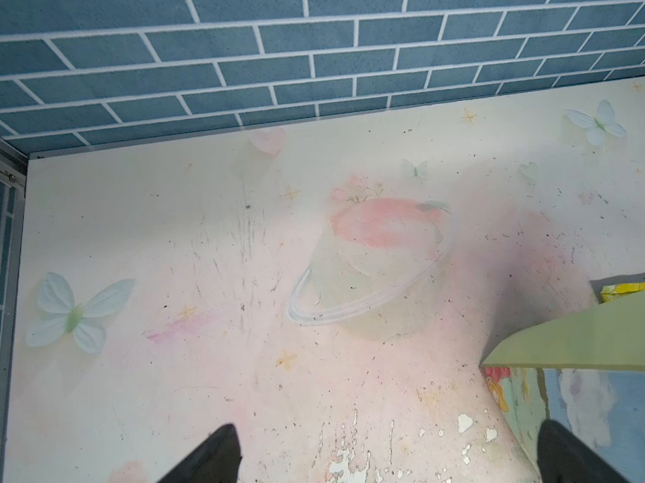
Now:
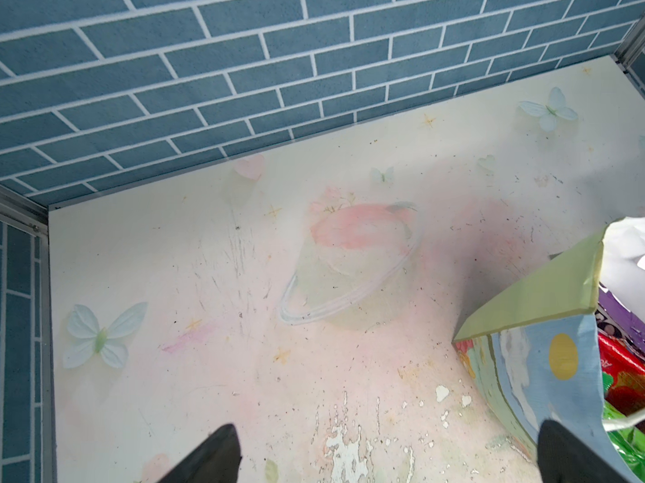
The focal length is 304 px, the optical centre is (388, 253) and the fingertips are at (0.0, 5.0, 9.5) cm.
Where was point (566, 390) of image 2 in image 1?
out of view
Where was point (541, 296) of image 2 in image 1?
[632, 337]
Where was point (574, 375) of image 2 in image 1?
out of view
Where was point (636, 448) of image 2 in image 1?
out of view
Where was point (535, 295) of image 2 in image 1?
[619, 333]
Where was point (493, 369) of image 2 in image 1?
[543, 411]
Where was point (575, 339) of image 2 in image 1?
out of view
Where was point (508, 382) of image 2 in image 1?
[569, 432]
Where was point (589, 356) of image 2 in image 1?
out of view
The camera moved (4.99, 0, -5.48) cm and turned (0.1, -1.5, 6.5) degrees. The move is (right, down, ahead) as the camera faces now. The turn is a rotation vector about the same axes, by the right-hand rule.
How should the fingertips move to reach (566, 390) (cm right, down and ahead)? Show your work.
Match in image 1: out of view, so can't triangulate
Estimated depth ≈ 20.6 cm
Right of the camera ≈ 12.1 cm
Down from the camera ≈ 8.6 cm
From the fingertips = (right, down, depth) - fingertips = (12.1, 8.6, 20.6) - (0.0, 5.0, 9.5) = (12.1, 3.6, 11.1) cm
Between the fingers? no
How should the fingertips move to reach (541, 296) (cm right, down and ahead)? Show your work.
Match in image 1: (632, 337)
Lens distortion: small
With the camera's turn undone = (632, 337) rotated by (-0.1, 1.5, -6.5) degrees = (654, 310)
Shift in x = 654 - 541 = 113 px
Pixels from centre = 654 - 388 = 266 px
Depth = (focal length * move right - pixels from centre * move ahead) / shift = (304 * 4.99 - 266 * (-5.48)) / 113 = (1516.96 - (-1457.68)) / 113 = 2974.64 / 113 = 26.3 cm
Right of the camera ≈ 13.2 cm
Down from the camera ≈ 3.5 cm
From the fingertips = (right, down, depth) - fingertips = (13.2, 3.5, 26.3) - (0.0, 5.0, 9.5) = (13.2, -1.5, 16.8) cm
Between the fingers? no
